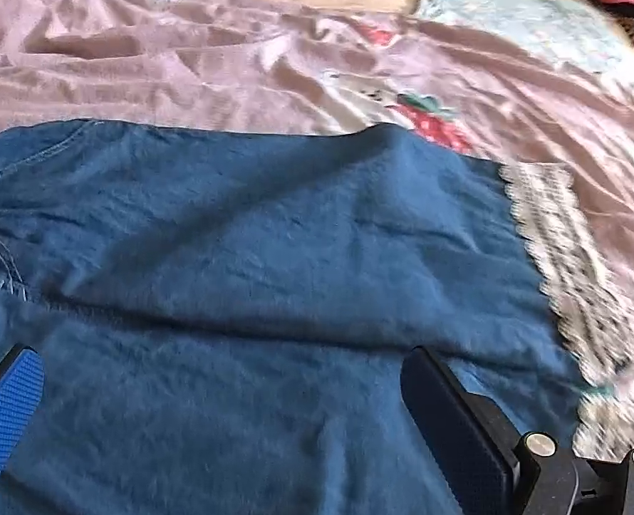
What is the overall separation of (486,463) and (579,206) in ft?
1.076

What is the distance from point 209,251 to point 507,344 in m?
0.170

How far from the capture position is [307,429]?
0.182 m

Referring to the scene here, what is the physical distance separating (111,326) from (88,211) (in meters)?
0.083

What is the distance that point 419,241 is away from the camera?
277 millimetres

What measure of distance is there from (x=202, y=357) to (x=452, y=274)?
0.158m

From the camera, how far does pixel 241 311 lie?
213 mm

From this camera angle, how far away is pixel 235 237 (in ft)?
0.780

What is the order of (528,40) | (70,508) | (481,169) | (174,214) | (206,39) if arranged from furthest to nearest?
(528,40), (206,39), (481,169), (174,214), (70,508)

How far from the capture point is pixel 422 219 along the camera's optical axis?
0.924 feet

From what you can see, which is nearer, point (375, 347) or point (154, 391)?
point (154, 391)

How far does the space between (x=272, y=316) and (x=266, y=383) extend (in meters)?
0.034

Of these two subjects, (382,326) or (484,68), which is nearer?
(382,326)

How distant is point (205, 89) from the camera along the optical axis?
36.5 cm

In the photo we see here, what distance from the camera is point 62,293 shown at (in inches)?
8.15

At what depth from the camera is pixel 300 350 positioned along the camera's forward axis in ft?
0.687

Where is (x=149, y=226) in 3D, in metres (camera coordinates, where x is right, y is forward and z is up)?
(-0.100, 0.248, 0.018)

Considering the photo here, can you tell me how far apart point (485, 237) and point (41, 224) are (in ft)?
0.958

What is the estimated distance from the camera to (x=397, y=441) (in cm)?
18.2

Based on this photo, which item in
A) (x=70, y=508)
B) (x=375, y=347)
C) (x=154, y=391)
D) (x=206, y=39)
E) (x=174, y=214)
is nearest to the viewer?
(x=70, y=508)

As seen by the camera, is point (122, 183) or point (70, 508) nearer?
point (70, 508)

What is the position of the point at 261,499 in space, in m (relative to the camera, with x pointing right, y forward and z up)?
(-0.018, 0.161, -0.100)

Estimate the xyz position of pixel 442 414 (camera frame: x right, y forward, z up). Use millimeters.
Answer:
(30, 94, -35)
